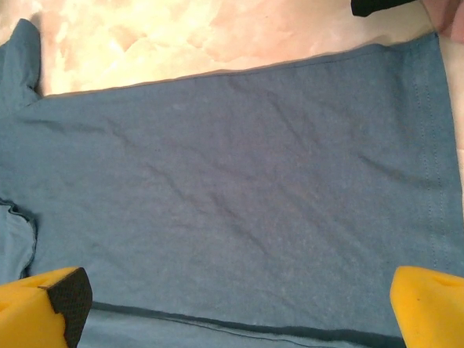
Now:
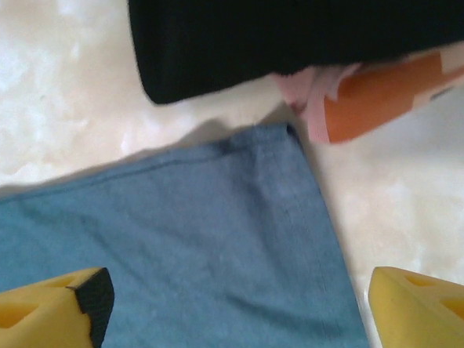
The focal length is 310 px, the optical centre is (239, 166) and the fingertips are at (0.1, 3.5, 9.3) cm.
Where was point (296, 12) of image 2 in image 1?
out of view
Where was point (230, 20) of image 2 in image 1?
out of view
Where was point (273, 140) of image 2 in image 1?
[421, 43]
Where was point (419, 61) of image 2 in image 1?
out of view
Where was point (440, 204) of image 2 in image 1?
out of view
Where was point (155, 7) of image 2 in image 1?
out of view
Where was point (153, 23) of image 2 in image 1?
out of view
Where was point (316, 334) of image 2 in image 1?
[421, 186]
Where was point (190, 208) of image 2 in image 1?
[348, 90]
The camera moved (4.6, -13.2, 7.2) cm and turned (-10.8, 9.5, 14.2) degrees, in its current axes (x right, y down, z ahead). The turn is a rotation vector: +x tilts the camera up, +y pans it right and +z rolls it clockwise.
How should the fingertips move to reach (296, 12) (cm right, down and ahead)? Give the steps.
Same point in image 1: out of view, so can't triangulate
Depth by eye ≈ 7.8 cm
Right of the camera = (x - centre x) * depth / focal length = (296 - 239) * 7.8 / 310 = 1.4 cm
Down from the camera = (y - centre y) * depth / focal length = (12 - 166) * 7.8 / 310 = -3.9 cm
From the fingertips = (right, down, depth) - fingertips = (1.4, -3.9, 7.8) - (0.1, 3.5, 9.3) = (1.3, -7.4, -1.5) cm
Between the fingers? no
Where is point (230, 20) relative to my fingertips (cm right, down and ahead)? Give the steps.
Same point in image 1: out of view, so can't triangulate
Depth by eye ≈ 8.8 cm
Right of the camera = (x - centre x) * depth / focal length = (230 - 239) * 8.8 / 310 = -0.3 cm
Down from the camera = (y - centre y) * depth / focal length = (20 - 166) * 8.8 / 310 = -4.1 cm
From the fingertips = (right, down, depth) - fingertips = (-0.3, -4.1, 8.8) - (0.1, 3.5, 9.3) = (-0.4, -7.6, -0.5) cm
Between the fingers? no
